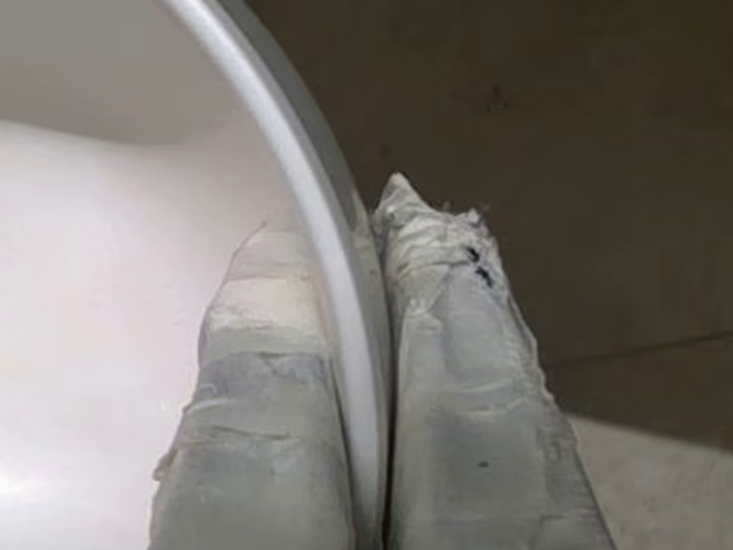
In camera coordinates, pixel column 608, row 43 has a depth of 755 mm.
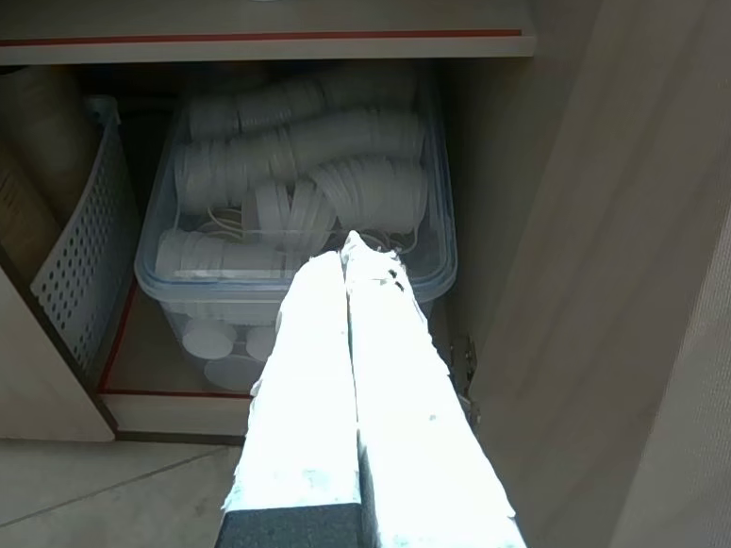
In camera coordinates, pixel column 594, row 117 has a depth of 338 mm.
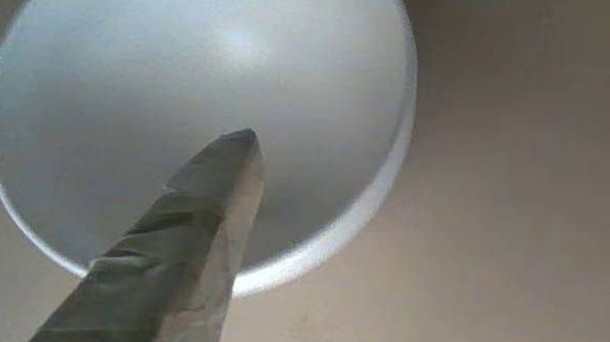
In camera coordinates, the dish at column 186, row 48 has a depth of 229 mm.
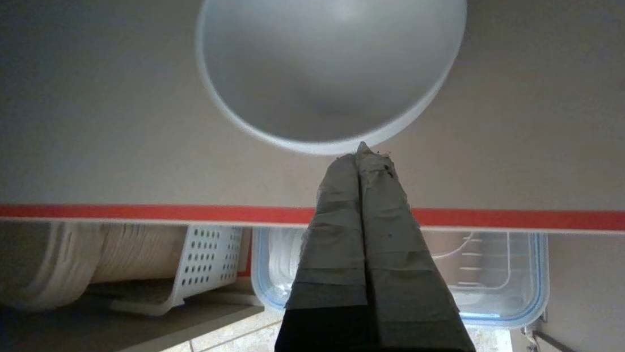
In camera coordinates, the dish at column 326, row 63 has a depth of 202 mm.
